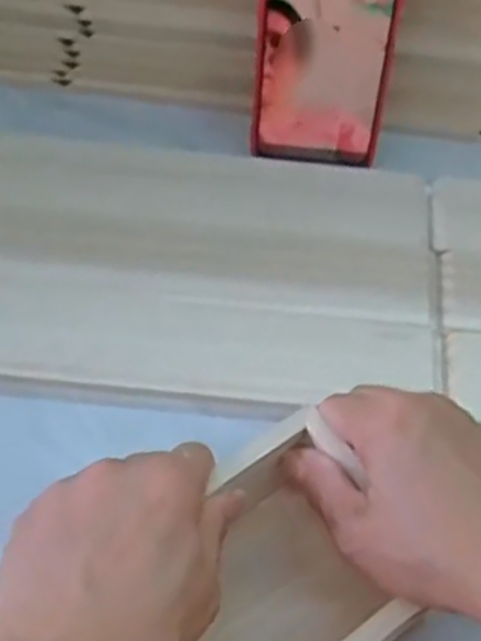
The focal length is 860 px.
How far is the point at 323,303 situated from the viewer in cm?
49.9

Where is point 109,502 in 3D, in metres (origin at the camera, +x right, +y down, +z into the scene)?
(-0.050, 0.069, 0.322)

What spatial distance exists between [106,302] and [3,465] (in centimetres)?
11.3

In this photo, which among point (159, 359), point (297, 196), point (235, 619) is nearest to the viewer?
point (235, 619)

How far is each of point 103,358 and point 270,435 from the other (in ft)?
0.420

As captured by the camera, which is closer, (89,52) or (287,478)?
(287,478)

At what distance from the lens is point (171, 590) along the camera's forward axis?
0.307 meters

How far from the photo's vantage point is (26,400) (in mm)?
457

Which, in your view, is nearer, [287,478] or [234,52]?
[287,478]

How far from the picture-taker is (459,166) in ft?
1.841

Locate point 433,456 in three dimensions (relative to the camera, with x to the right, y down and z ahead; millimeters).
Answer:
(75, 53, 328)

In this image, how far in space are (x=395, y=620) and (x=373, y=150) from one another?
30.5 centimetres

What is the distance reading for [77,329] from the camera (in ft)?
1.593

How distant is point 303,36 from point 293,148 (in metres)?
0.069

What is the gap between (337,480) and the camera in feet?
1.207

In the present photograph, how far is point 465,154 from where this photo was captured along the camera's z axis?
22.37 inches

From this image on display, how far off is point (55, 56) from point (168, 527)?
36.2cm

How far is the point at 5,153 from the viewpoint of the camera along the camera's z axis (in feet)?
1.798

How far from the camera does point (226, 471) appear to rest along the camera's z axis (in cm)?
38.0

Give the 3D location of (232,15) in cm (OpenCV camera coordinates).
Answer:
(-0.4, -17.2, 50.3)

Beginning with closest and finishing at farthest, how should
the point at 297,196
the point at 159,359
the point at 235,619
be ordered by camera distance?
1. the point at 235,619
2. the point at 159,359
3. the point at 297,196

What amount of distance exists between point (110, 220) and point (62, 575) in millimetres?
276

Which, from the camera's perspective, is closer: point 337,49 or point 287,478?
point 287,478
